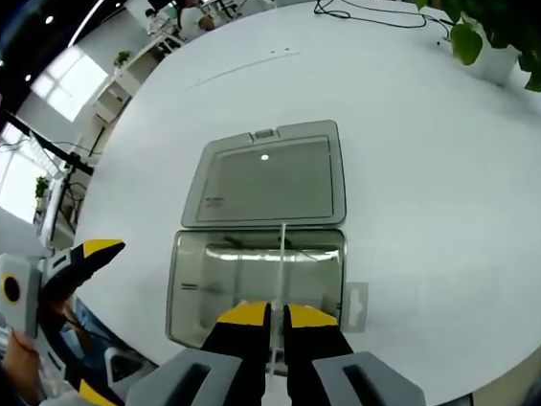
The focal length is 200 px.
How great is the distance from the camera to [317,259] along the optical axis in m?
0.18

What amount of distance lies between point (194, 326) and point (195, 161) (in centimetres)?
22.9

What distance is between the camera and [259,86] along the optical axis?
12.40 inches

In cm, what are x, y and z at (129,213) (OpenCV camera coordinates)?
(-26.8, 1.5, 31.8)

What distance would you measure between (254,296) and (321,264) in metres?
0.07

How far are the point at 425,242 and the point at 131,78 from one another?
404.0cm

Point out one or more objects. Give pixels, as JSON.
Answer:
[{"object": "clear divider", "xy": [280, 275]}]

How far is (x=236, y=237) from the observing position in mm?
189

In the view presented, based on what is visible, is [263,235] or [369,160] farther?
[369,160]

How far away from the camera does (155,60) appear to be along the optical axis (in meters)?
2.69

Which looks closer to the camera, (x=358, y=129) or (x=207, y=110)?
(x=358, y=129)

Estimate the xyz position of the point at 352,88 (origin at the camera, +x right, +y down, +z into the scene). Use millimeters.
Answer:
(118, -169, 244)

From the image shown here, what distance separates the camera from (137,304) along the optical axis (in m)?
0.23

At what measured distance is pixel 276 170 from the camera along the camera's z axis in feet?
0.68

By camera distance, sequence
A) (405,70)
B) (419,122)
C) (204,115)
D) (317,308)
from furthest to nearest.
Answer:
1. (204,115)
2. (405,70)
3. (419,122)
4. (317,308)

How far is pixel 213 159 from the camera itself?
24.1 centimetres

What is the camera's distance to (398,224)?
162 millimetres

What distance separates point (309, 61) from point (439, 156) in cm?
27.6
